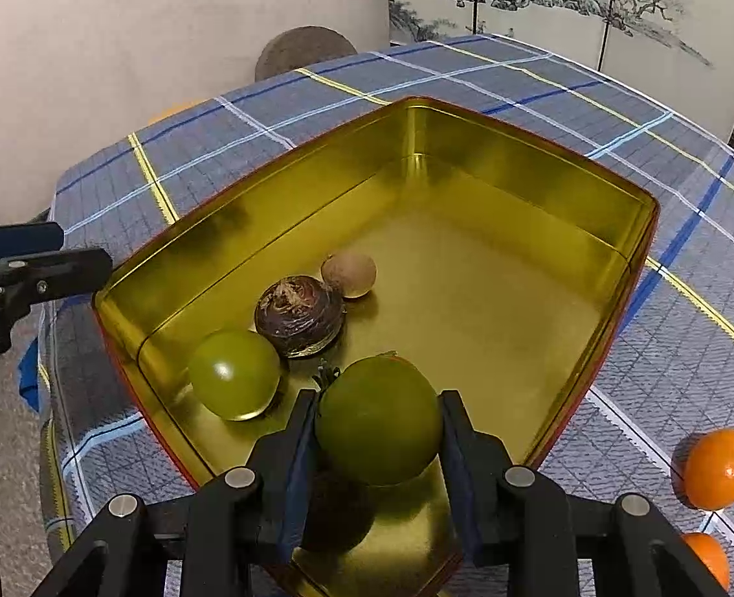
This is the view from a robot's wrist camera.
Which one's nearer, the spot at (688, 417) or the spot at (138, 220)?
the spot at (688, 417)

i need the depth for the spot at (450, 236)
roughly 223 mm

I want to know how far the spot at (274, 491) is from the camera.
roughly 74 mm

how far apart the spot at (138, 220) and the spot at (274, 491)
roughly 258 mm

